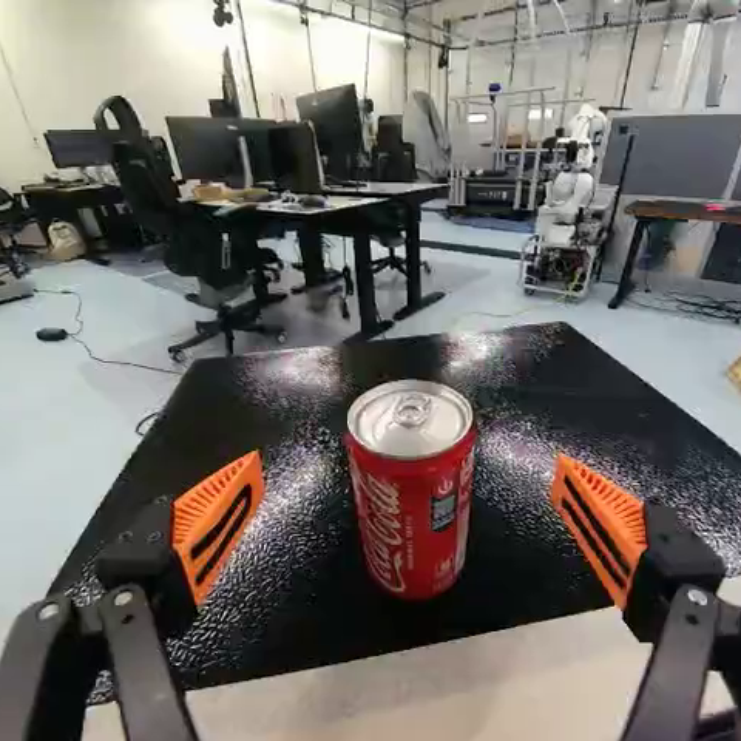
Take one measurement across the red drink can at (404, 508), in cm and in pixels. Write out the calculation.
Real size ≈ 11.4 cm
Edge pixels: (397, 597), (416, 380)
Apparent size = √((416 − 397)² + (597 − 380)²) = 218 px
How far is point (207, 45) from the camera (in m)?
4.481
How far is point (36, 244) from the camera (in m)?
4.485
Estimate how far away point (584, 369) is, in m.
0.389
